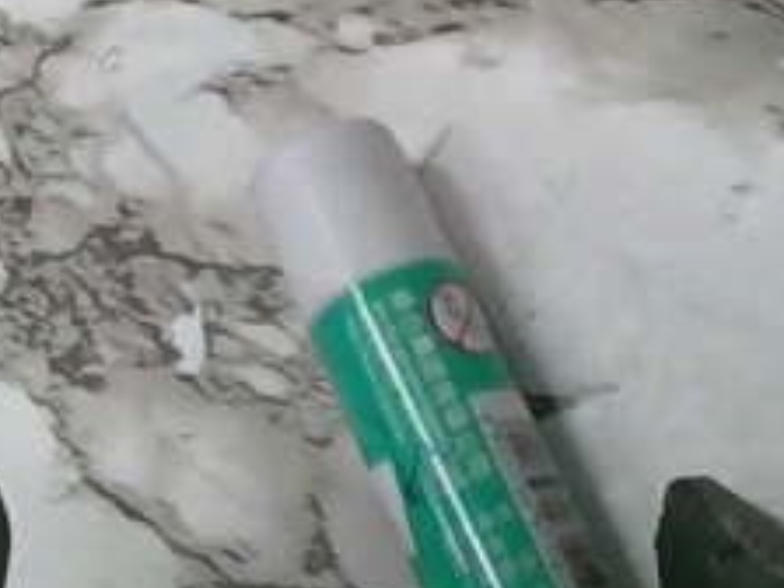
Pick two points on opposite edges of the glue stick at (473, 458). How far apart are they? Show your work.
True size ≈ 1.8 cm
Edge pixels: (387, 495), (538, 431)
Size in pixels = sqrt((538 - 387)^2 + (495 - 431)^2) = 164 px
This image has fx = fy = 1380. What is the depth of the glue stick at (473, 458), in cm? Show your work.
Distance = focal length * true size / size in pixels = 1380 * 1.8 / 164 = 15.1 cm
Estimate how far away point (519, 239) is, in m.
0.169
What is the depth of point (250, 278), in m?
0.184
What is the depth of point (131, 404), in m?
0.188
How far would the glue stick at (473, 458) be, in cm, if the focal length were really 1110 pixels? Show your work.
Distance = focal length * true size / size in pixels = 1110 * 1.8 / 164 = 12.2 cm
